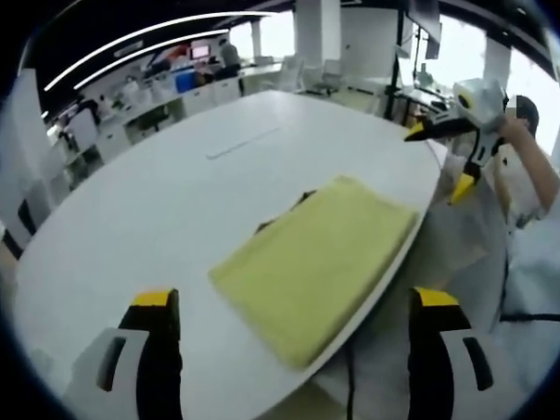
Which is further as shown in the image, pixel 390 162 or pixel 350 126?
pixel 350 126

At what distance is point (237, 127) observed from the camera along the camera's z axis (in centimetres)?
74.2

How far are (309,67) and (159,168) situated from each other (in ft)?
11.828

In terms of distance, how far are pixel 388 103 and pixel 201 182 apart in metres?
1.020

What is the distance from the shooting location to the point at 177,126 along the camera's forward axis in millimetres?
889

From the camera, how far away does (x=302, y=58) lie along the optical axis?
2.021 metres

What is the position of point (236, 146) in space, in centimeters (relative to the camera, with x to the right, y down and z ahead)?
(-14.5, -21.2, 62.1)

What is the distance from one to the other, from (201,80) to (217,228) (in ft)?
8.061

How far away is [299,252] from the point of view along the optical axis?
325 mm

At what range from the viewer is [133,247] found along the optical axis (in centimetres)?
35.6

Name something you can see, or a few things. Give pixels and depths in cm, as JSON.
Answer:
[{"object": "white oval table", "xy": [173, 195], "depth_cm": 46.9}]

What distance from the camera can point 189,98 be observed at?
1916 millimetres

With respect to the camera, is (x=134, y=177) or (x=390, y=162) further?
(x=134, y=177)

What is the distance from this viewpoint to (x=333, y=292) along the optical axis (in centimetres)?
27.1

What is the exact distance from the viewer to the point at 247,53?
14.387 ft

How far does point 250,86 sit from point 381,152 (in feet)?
11.359

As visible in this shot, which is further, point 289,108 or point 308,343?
point 289,108

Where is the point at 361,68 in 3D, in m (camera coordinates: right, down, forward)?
(1.935, -3.504, 3.612)
